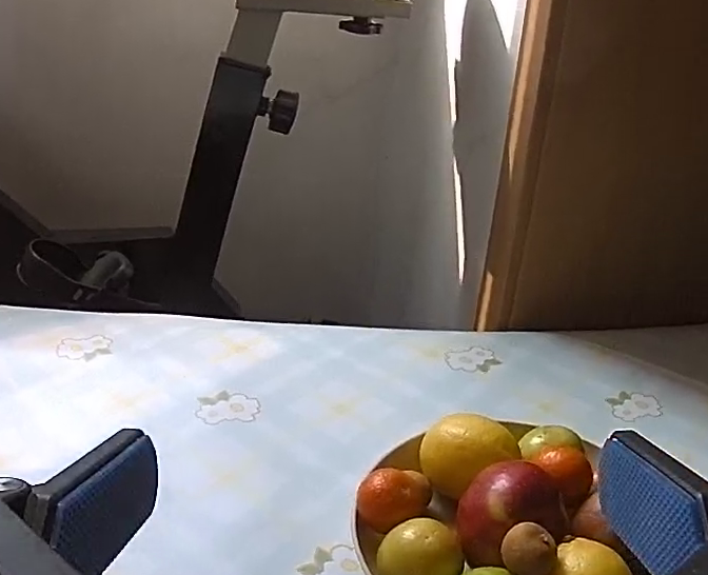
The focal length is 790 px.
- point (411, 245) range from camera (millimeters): 1128
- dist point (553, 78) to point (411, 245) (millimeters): 548
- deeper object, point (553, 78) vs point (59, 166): point (59, 166)
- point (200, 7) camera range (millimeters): 1107
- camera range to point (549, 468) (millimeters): 424
